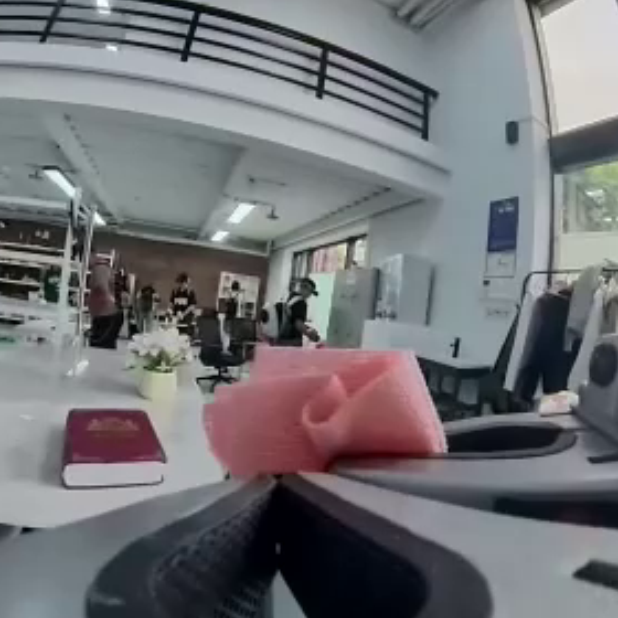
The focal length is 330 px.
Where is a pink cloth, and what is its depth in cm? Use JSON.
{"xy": [303, 411], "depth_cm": 12.1}
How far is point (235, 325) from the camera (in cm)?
479.9
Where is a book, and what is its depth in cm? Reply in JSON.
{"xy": [113, 446], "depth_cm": 49.9}
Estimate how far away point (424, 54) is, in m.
3.221
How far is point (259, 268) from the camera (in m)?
5.345
